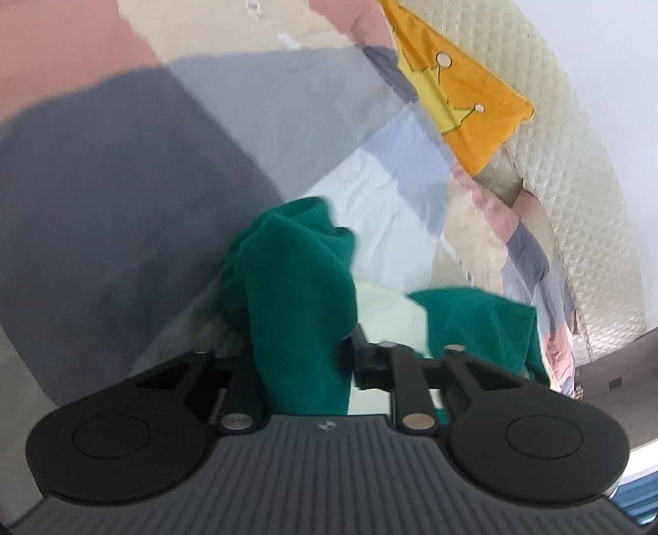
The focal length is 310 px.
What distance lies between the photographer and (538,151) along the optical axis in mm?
796

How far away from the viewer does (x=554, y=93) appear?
68.6 cm

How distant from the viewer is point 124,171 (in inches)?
5.69

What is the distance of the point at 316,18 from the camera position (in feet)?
1.476

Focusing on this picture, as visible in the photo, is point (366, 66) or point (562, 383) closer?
point (366, 66)

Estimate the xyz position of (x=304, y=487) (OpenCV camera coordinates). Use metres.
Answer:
(-0.004, 0.039, 0.042)

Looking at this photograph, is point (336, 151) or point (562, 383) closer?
point (336, 151)

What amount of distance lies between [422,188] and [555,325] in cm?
64.6

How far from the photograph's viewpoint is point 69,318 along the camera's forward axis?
100mm

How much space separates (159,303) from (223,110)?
16.3cm

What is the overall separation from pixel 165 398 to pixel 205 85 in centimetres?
24.3

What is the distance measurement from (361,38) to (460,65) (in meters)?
0.340

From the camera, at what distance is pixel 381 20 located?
545 millimetres

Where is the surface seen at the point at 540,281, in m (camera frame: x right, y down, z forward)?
(0.562, 0.060, 0.684)

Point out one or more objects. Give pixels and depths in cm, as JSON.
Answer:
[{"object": "quilted headboard", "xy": [576, 173], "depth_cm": 77.1}]

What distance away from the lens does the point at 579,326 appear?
0.989 meters

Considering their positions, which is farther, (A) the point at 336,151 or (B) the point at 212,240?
(A) the point at 336,151

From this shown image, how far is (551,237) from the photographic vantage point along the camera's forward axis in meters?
0.857
